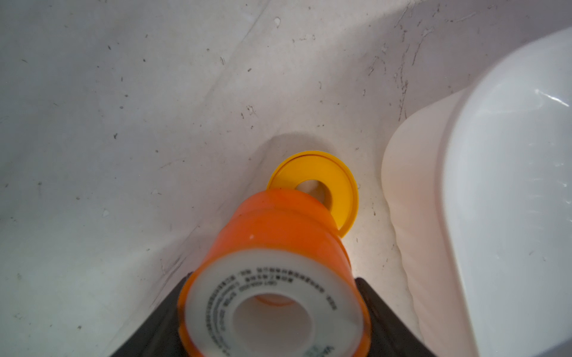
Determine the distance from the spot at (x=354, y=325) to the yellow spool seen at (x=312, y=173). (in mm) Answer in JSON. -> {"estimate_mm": 72}
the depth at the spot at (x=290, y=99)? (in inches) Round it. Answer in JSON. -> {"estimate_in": 5}
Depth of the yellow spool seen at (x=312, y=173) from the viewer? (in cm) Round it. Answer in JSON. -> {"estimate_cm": 12}
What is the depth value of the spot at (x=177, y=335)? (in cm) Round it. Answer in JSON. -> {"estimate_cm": 6}
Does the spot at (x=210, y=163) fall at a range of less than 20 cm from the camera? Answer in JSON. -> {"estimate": true}
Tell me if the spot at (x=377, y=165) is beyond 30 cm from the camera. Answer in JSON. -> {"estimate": false}
